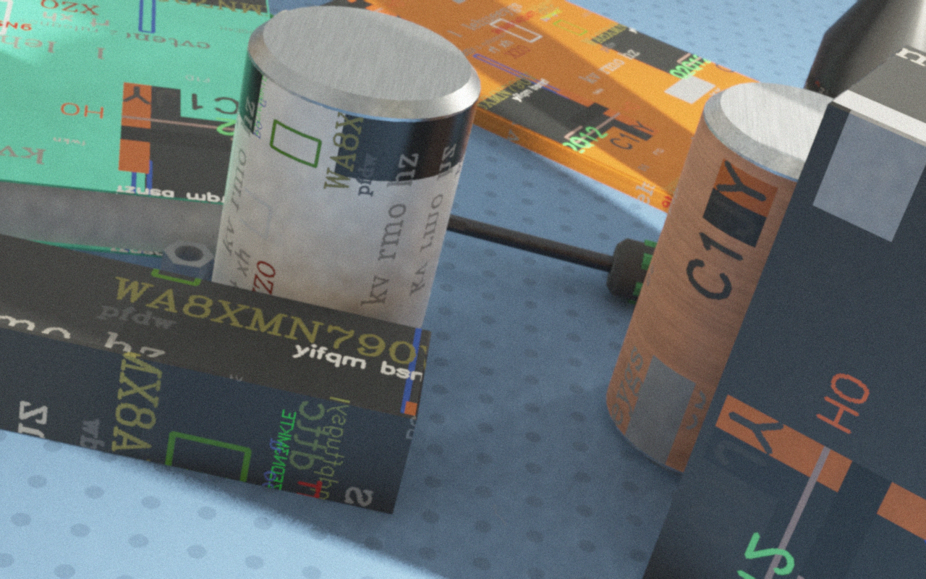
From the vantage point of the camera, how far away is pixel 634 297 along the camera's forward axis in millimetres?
568

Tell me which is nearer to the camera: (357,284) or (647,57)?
(357,284)

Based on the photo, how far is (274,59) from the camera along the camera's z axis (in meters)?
0.43

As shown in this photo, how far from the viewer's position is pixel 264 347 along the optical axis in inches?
17.01

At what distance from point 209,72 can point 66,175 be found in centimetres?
11.2

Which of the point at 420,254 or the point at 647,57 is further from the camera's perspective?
the point at 647,57

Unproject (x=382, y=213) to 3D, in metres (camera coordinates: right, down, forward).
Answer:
(-0.025, -0.023, 0.444)

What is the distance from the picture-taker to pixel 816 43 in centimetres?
88.1

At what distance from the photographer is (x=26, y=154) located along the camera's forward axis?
1.703 feet

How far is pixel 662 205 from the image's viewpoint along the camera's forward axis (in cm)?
64.8

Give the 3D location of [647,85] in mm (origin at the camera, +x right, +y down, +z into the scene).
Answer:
(95, -105, 744)

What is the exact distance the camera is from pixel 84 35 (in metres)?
0.61

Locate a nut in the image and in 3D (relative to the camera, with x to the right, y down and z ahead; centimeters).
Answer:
(188, 260), at (-10.0, -1.1, 52.8)

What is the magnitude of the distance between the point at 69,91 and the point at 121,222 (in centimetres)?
7.6

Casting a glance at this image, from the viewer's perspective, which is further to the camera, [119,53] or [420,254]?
[119,53]

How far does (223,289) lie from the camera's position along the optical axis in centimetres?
45.3

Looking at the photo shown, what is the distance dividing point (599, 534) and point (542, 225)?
19.1 centimetres

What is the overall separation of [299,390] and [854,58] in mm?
275
